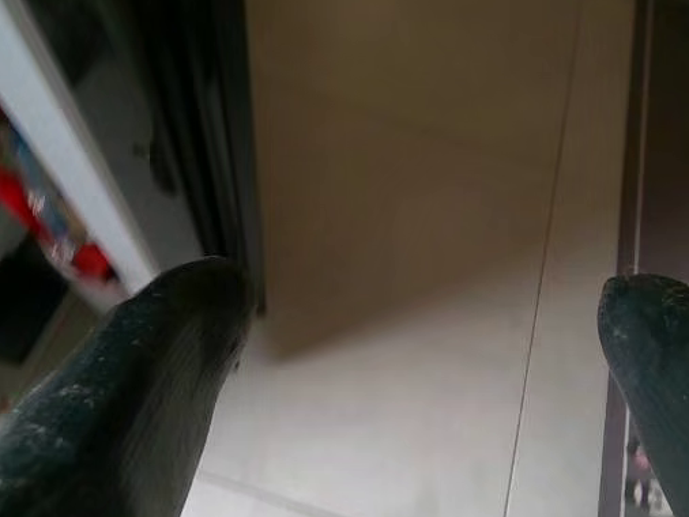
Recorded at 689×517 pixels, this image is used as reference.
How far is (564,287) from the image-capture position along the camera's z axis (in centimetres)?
83.3

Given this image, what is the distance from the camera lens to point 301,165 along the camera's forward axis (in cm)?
84.3

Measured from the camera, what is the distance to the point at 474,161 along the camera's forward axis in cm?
88.5

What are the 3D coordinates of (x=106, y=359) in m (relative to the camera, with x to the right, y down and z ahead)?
(-0.027, 0.012, 0.064)

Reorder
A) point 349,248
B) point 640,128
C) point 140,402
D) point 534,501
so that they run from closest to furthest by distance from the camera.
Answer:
1. point 140,402
2. point 534,501
3. point 349,248
4. point 640,128

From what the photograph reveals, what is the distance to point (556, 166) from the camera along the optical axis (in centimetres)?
90.7

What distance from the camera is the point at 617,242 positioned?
2.838 ft

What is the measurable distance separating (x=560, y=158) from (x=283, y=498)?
0.682 m

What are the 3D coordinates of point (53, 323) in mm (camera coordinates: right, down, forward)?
(-359, 80, 694)

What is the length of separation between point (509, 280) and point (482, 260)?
51 millimetres

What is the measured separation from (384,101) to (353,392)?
46.7 centimetres

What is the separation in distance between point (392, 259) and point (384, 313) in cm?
8.4

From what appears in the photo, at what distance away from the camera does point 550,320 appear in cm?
81.1

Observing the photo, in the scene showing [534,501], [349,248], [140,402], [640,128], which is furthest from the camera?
[640,128]

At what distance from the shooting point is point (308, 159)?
84.7cm

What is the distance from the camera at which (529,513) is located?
69.7 centimetres

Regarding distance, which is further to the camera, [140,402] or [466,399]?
[466,399]

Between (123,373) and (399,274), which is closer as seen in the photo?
(123,373)

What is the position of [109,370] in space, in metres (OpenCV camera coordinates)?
(-0.026, 0.013, 0.062)

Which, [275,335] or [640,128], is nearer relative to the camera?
[275,335]

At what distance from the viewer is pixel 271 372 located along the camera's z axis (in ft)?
2.437

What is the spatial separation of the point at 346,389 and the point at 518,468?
0.824ft

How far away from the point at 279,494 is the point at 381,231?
0.387m
